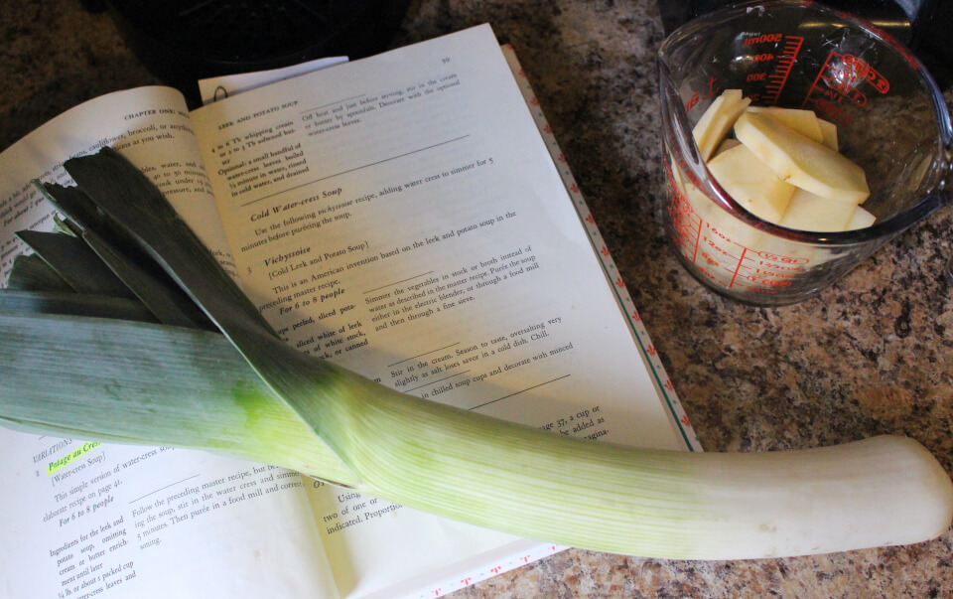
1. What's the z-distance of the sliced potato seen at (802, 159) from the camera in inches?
About 16.0 inches.
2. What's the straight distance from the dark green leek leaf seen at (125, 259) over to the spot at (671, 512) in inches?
About 10.0 inches.
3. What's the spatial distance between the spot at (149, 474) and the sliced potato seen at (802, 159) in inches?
About 13.0 inches.
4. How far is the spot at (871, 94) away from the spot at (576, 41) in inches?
About 6.7 inches.
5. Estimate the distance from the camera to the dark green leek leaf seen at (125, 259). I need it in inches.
About 15.5 inches.
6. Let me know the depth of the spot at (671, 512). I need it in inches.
About 14.8 inches.
